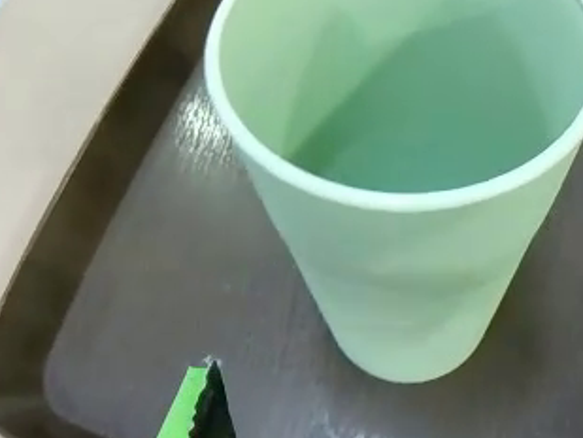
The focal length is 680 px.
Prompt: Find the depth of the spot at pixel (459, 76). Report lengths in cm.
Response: ~19.9 cm

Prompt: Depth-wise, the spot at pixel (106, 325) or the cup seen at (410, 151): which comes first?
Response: The cup seen at (410, 151)

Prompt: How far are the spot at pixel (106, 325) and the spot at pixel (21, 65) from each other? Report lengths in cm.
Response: ~19.3 cm

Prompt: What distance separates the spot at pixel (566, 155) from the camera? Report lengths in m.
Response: ~0.122 m

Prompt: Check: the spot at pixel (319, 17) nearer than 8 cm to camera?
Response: No

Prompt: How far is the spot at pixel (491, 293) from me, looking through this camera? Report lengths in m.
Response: ~0.179 m

